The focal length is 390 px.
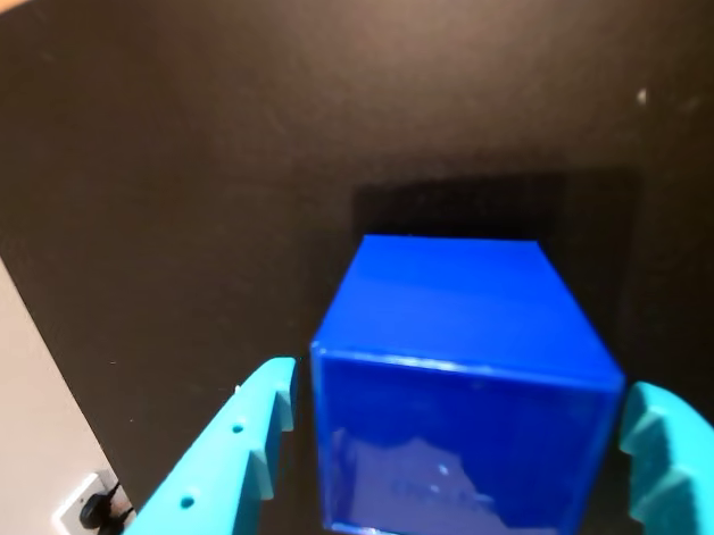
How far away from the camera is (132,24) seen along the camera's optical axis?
5.23 inches

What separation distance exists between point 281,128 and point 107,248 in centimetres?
10.0

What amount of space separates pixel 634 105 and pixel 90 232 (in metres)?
0.213

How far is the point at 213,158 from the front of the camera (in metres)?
0.152

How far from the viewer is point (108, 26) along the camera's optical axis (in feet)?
0.438

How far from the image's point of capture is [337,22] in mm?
129

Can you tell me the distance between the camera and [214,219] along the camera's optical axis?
164mm

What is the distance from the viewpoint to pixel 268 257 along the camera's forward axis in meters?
0.171

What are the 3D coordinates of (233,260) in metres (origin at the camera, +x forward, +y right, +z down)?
(0.173, -0.055, -0.003)

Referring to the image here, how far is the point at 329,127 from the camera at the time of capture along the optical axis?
14.4 centimetres

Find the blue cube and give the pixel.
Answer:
[463, 370]

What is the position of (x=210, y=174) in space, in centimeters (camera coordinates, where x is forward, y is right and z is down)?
(15.5, -5.8, -3.7)

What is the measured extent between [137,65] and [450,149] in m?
0.114

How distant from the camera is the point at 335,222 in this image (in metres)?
0.161

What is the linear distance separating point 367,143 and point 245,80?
48mm
